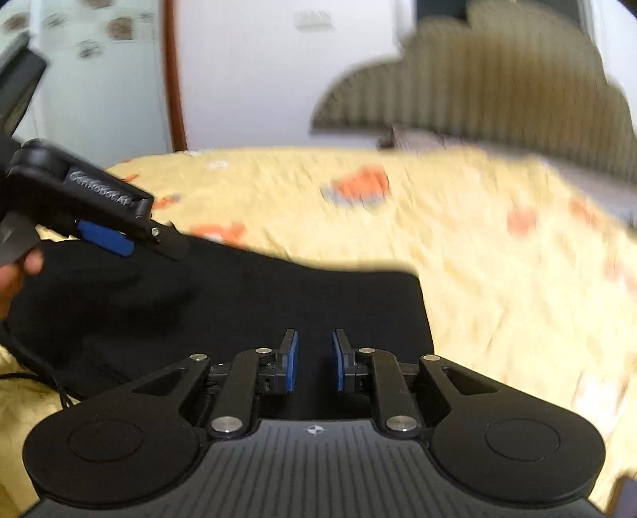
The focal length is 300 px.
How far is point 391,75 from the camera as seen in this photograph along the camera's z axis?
1075 mm

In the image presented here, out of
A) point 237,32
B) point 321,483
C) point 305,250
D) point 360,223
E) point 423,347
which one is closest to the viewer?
point 321,483

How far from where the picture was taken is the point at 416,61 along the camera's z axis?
3.321ft

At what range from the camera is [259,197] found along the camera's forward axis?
447 millimetres

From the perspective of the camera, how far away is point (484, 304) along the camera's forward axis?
0.769ft

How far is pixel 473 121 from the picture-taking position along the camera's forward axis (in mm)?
1097

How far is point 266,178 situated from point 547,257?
0.471 metres

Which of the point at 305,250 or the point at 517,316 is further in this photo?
the point at 305,250

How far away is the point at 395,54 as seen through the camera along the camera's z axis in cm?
105.0

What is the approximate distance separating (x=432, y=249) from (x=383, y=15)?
129.5 cm

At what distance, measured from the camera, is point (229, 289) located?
21.7 centimetres

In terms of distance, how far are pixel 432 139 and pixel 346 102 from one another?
44.3 cm

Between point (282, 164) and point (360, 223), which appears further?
point (282, 164)

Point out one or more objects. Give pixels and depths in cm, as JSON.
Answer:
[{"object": "wrinkled yellow sheet", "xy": [498, 287], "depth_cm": 25.2}, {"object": "padded headboard", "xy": [498, 80], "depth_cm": 95.1}]

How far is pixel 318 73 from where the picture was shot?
1.165m

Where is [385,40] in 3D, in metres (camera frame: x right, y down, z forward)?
(0.302, -1.011, 1.024)

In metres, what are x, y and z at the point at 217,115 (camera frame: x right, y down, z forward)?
(-0.529, -0.800, 1.360)

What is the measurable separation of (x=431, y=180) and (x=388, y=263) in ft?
1.002
